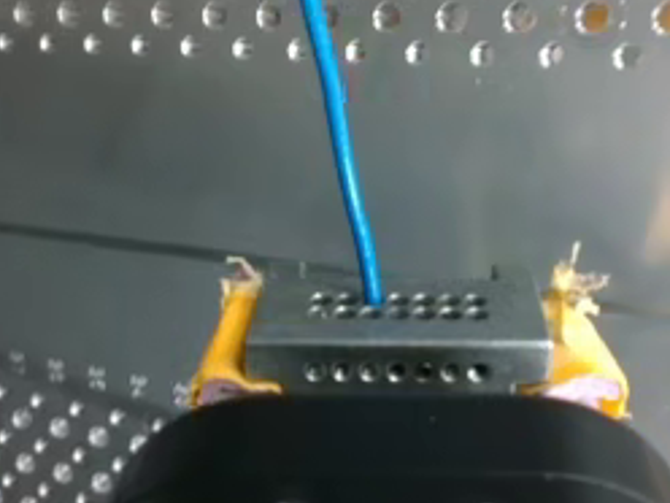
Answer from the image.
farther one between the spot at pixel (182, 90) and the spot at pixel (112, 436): the spot at pixel (112, 436)
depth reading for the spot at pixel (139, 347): 31.0 centimeters
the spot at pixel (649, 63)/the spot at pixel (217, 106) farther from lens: the spot at pixel (217, 106)
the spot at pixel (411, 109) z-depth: 24.5 centimeters
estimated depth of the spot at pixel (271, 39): 26.0 centimeters
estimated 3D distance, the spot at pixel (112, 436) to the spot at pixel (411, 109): 17.8 centimeters
